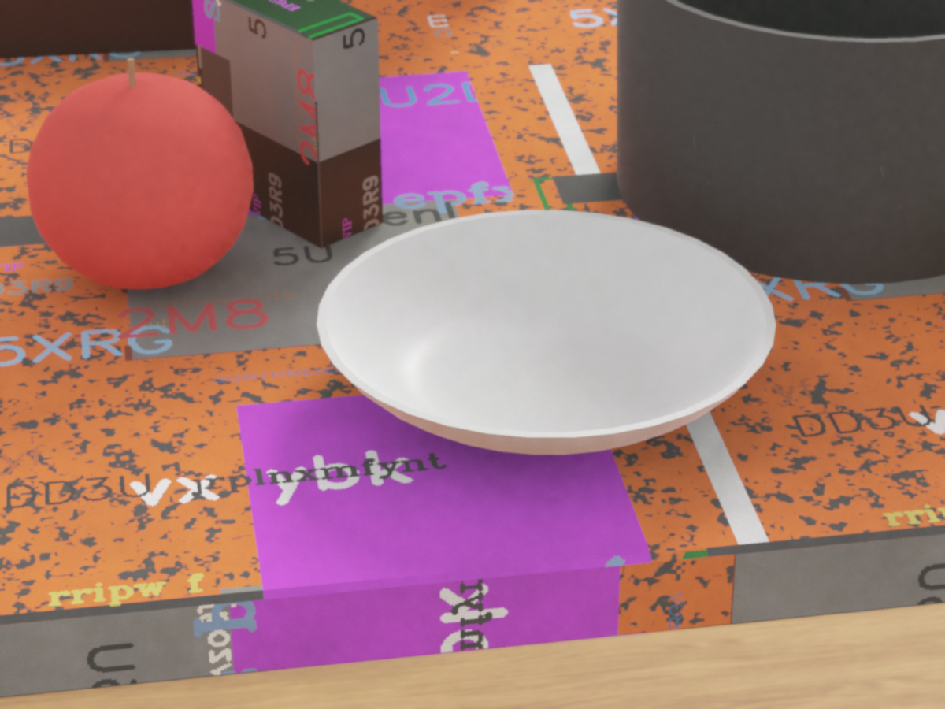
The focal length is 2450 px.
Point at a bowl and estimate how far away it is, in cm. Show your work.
Pixel: (546, 329)
Endpoints: (319, 332), (774, 332)
Size in the image = 774 − 319 = 455 px
True size ≈ 14.8 cm
Distance = focal length × true size / size in the image = 2450 × 14.8 / 455 = 79.7 cm
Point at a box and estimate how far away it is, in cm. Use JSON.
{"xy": [300, 108], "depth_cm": 88.1}
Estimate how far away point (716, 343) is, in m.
0.819
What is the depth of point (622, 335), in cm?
84.1
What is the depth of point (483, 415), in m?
0.797
